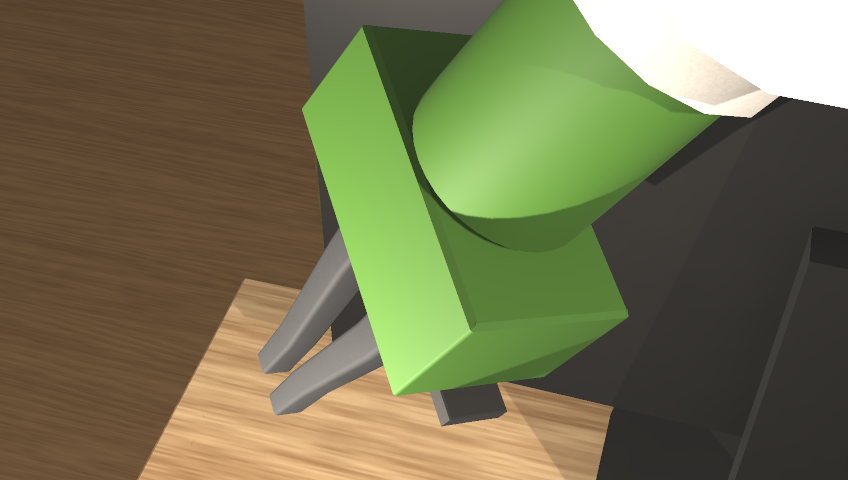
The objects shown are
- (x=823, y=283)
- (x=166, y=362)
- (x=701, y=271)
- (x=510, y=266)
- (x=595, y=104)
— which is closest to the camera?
(x=595, y=104)

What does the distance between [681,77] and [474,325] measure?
0.09 m

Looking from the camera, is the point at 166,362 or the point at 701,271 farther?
the point at 166,362

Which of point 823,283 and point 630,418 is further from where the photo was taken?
point 630,418

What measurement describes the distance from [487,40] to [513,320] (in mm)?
75

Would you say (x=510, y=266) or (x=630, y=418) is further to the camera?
(x=630, y=418)

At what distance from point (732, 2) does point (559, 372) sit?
0.51 meters

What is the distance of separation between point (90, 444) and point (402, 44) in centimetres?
155.4

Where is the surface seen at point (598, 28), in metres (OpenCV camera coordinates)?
(0.039, -0.047, 0.254)

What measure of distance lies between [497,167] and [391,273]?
0.173ft

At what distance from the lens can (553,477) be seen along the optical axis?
80.2 cm

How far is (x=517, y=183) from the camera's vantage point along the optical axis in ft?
0.97

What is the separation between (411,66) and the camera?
0.34 m

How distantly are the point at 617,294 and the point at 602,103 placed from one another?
81 mm

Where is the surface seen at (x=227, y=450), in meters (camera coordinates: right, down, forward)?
(-0.141, 0.151, 0.818)

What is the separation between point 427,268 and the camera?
31.6 centimetres

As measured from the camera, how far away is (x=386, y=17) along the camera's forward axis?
0.57 metres

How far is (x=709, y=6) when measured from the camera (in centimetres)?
22.1

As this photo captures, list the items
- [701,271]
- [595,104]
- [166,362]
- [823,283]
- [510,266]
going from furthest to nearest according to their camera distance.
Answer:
1. [166,362]
2. [701,271]
3. [823,283]
4. [510,266]
5. [595,104]

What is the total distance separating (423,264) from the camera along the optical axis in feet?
1.04

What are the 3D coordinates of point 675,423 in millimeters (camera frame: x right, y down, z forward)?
(181, 132, 823)

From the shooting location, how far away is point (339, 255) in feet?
1.30

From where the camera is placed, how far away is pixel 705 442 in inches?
31.95
